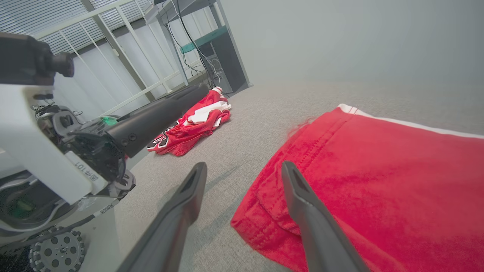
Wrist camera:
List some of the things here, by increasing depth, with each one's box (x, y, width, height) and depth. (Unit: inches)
1. red cloth: [231, 108, 253, 164]; 3.9 in
2. gray desk: [114, 82, 370, 190]; 13.6 in
3. red cloth: [147, 90, 83, 66]; 14.5 in
4. black computer tower: [199, 32, 48, 61]; 65.9 in

